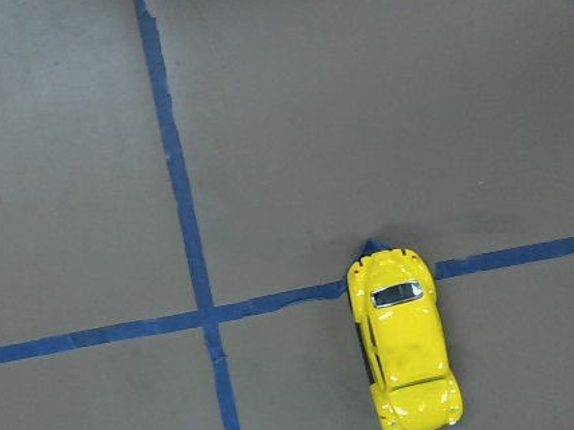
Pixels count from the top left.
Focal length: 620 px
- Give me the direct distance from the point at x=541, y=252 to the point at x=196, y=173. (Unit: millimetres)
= 203
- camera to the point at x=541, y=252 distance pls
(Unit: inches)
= 14.3
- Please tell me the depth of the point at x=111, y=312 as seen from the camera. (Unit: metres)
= 0.365
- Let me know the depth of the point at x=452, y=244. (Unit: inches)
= 14.3
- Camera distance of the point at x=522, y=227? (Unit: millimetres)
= 362
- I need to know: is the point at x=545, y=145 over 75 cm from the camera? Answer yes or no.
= No.
